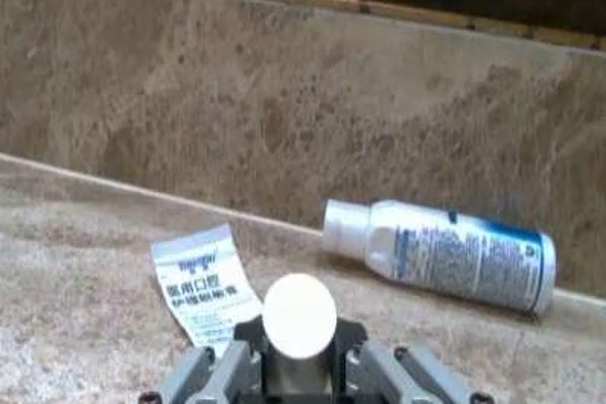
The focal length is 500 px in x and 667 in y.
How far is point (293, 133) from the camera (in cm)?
36.8
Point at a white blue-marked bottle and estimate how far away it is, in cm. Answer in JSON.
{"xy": [443, 252], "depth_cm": 30.6}
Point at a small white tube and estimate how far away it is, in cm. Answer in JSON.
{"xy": [299, 316], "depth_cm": 19.5}
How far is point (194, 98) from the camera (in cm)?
38.3
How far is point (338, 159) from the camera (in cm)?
36.2
